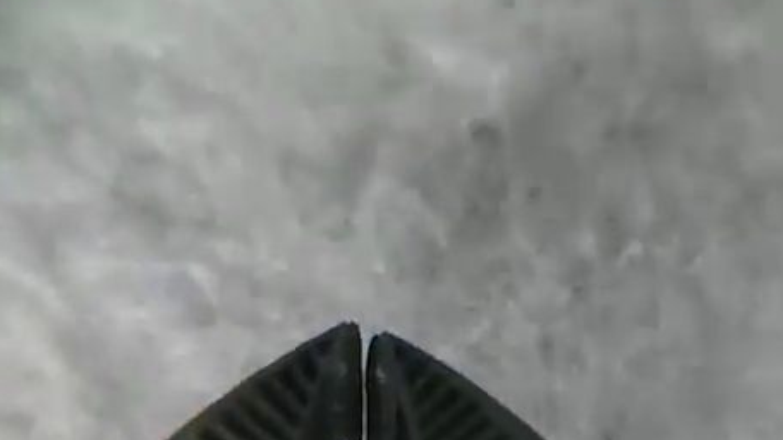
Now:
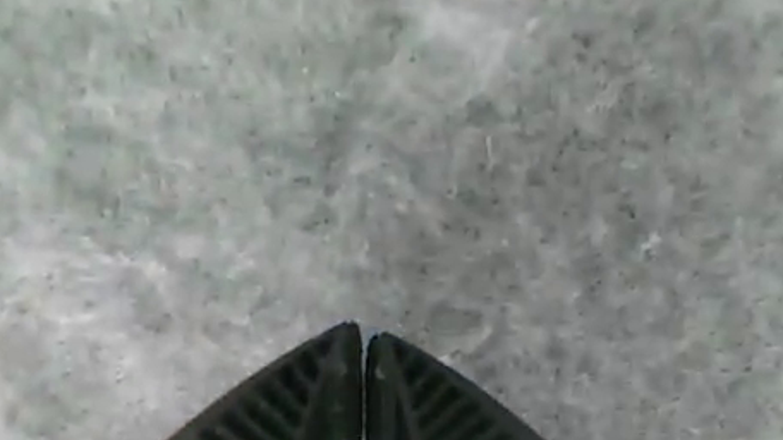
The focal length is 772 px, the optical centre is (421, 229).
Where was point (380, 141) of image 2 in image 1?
[394, 162]
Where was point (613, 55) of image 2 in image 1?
[602, 85]
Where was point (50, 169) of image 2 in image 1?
[110, 188]
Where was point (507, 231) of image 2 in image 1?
[505, 239]
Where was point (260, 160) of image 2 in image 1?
[290, 178]
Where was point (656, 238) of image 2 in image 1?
[639, 245]
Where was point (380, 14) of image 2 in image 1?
[394, 50]
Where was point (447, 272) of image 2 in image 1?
[452, 275]
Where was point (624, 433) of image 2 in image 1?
[608, 418]
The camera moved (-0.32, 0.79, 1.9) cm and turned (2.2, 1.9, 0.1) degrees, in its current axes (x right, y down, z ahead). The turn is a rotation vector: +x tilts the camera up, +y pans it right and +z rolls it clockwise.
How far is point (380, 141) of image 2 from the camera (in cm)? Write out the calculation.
Same point in image 1: (394, 162)
Lens distortion: small
Corrected for the turn = (394, 162) rotated by (-2.2, -1.9, -0.1) degrees = (368, 192)
Parallax in y = 192 − 141 = 51 px
Pixels from centre = 192 − 229 = -37 px
Depth = (focal length × move down − pixels from centre × move ahead) ÷ parallax = (772 × 0.79 − (-37) × 1.9) ÷ 51 = (609.88 − (-70.3)) ÷ 51 = 680.18 ÷ 51 = 13.3 cm
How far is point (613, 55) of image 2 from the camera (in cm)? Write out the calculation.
Same point in image 1: (602, 85)
Lens distortion: small
Corrected for the turn = (602, 85) rotated by (-2.2, -1.9, -0.1) degrees = (574, 116)
Parallax in y = 116 − 55 = 61 px
Pixels from centre = 116 − 229 = -113 px
Depth = (focal length × move down − pixels from centre × move ahead) ÷ parallax = (772 × 0.79 − (-113) × 1.9) ÷ 61 = (609.88 − (-214.7)) ÷ 61 = 824.58 ÷ 61 = 13.5 cm
